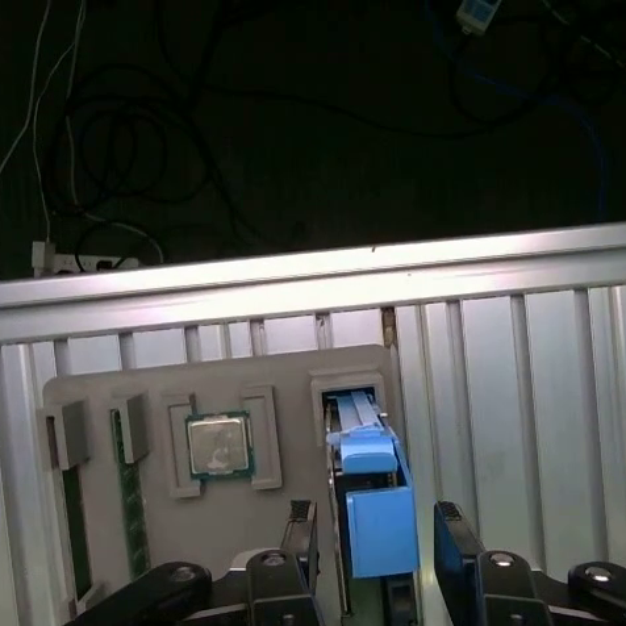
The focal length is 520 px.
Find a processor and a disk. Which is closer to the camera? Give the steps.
Processor: at (218, 446), depth ≈ 29.6 cm
Disk: at (368, 454), depth ≈ 16.5 cm
Compare the depths: 16.5 < 29.6
Closer: disk
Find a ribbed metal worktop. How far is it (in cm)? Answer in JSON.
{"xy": [559, 396], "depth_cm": 32.1}
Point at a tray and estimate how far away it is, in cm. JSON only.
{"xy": [284, 370], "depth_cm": 30.9}
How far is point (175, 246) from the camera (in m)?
1.14
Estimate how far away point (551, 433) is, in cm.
32.2
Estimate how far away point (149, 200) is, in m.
1.14
